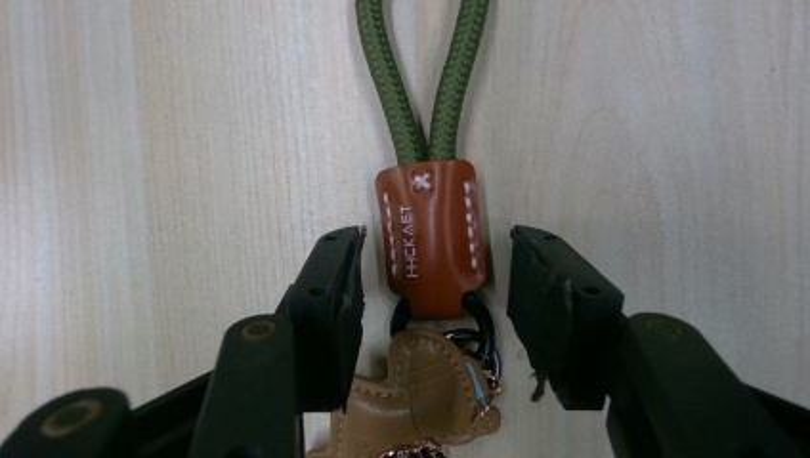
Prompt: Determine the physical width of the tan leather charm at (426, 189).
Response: 2.4 cm.

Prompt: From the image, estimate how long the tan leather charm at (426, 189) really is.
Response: 3.8 cm.

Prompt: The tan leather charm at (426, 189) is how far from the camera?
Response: 9.9 cm.

